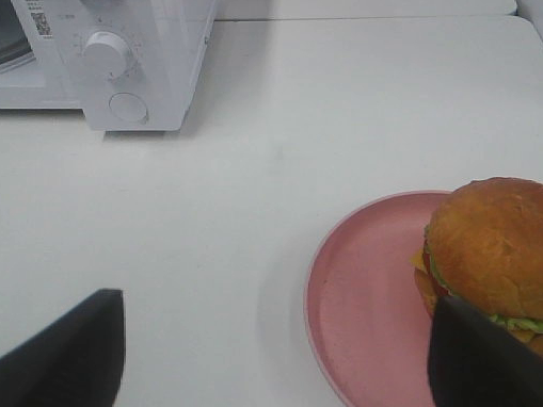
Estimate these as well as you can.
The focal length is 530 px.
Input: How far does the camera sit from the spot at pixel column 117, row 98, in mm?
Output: 511 millimetres.
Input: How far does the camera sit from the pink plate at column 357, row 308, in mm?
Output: 394 millimetres.
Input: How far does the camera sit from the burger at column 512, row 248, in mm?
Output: 303 millimetres.
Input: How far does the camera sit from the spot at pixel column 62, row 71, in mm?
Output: 494 millimetres.
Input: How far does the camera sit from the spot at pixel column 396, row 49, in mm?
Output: 644 millimetres.
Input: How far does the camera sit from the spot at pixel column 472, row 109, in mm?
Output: 558 millimetres.
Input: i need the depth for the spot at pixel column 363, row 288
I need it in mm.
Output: 404 millimetres.
